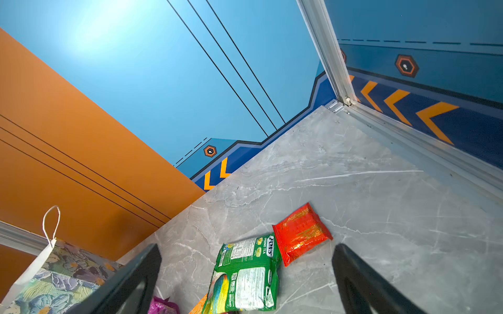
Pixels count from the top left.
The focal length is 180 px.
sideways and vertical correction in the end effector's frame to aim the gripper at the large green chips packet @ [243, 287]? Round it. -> Left by 0.01 metres / down by 0.26 metres.
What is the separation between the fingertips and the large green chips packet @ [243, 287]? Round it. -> Around 0.29 metres.
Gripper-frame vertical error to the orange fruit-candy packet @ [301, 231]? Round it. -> Down by 0.19 metres.
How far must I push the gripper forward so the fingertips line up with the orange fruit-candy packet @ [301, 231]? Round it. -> Around 0.18 metres.
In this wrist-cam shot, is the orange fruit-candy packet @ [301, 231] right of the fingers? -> Yes.
